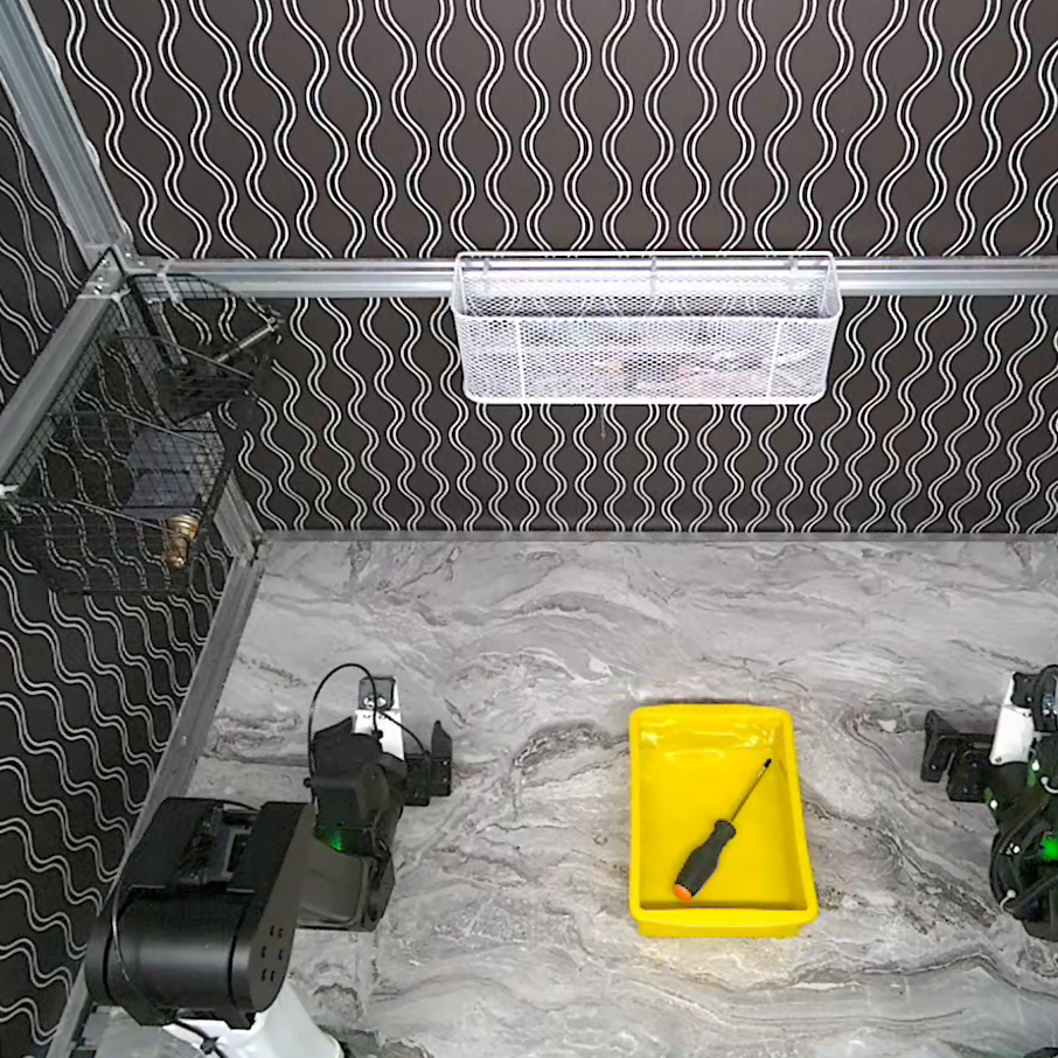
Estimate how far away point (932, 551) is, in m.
1.217
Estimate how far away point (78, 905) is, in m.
0.897
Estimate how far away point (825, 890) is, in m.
0.911
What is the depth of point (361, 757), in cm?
75.8
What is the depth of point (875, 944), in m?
0.880
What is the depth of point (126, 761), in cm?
98.6
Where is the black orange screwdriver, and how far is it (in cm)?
(698, 868), 89.7 cm
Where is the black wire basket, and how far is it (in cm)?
(118, 482), 95.3 cm
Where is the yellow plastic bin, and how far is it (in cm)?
(718, 836), 93.1 cm
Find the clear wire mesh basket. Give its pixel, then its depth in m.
(585, 319), 0.609 m
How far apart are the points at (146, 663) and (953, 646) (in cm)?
99.1
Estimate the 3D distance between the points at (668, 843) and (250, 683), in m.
0.552
